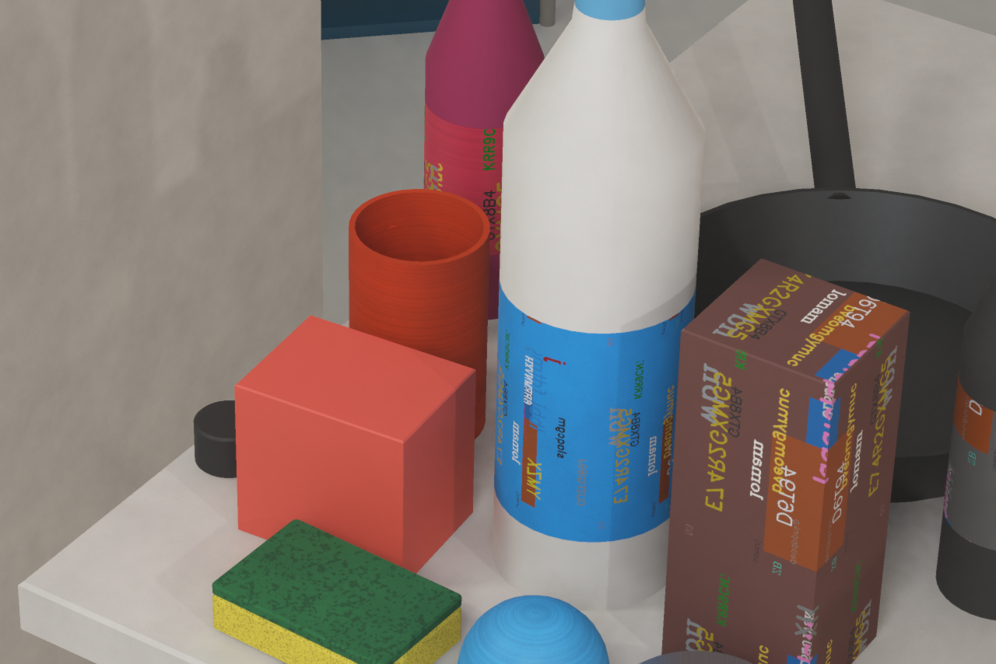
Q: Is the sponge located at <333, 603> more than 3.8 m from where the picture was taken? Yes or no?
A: no
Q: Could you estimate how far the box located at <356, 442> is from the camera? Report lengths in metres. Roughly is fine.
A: roughly 1.6 m
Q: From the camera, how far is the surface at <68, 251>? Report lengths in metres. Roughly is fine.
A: roughly 2.2 m
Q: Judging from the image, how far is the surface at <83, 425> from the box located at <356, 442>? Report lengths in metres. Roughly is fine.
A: roughly 0.7 m
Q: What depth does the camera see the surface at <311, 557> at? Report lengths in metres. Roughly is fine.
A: roughly 1.6 m
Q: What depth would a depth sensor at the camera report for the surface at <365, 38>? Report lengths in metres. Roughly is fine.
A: roughly 3.8 m
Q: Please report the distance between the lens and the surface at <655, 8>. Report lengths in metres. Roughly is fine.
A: roughly 3.8 m
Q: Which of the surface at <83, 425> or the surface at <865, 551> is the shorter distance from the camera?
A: the surface at <865, 551>
